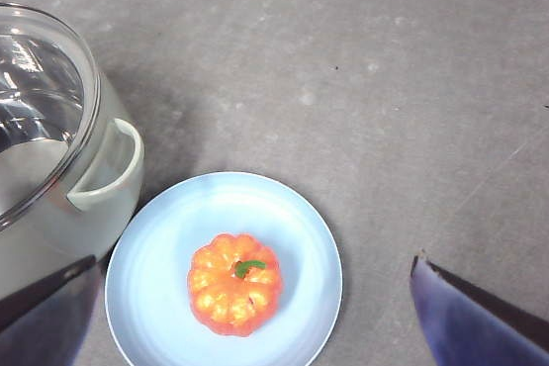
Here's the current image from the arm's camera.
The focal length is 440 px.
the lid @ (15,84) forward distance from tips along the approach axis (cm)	31.7
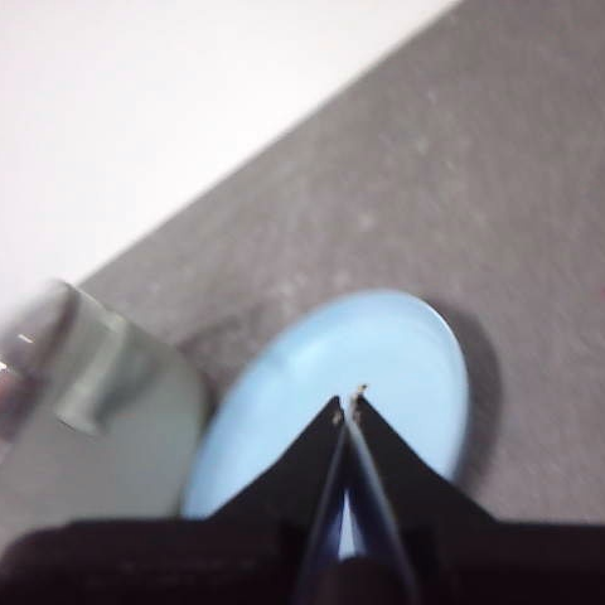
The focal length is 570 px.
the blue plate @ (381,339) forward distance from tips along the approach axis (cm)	22.0
